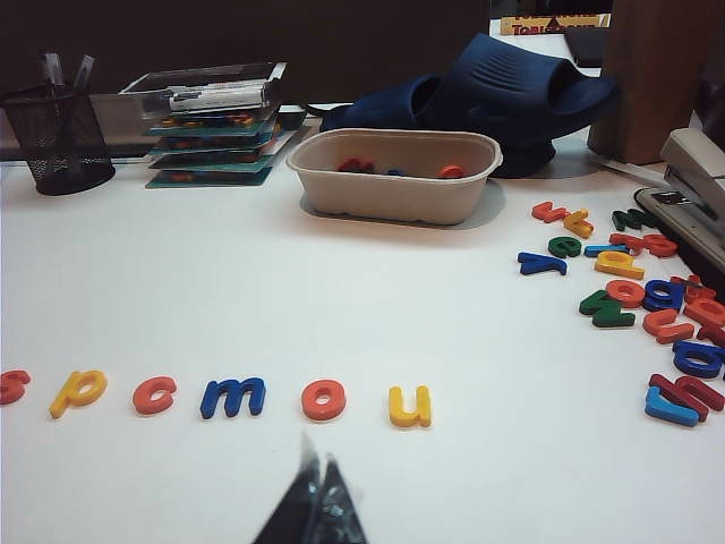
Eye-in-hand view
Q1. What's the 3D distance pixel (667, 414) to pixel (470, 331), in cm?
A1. 11.3 centimeters

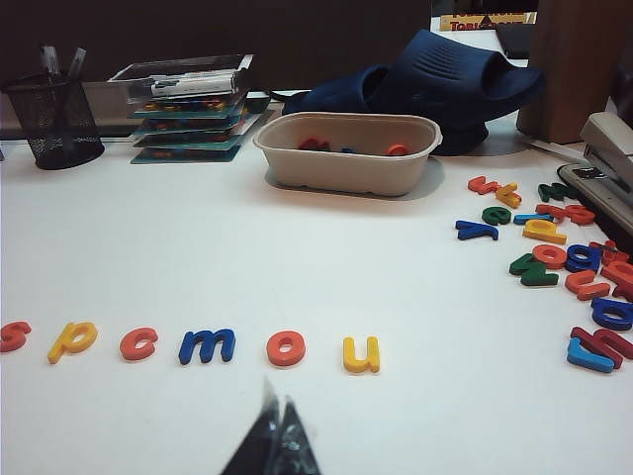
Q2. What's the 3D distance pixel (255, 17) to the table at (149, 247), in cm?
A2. 41.1 centimeters

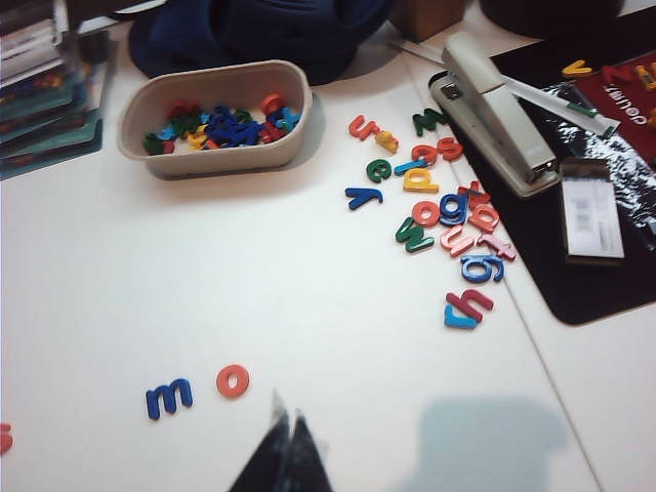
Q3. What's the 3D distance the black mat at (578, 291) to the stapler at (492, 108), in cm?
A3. 16.2 centimeters

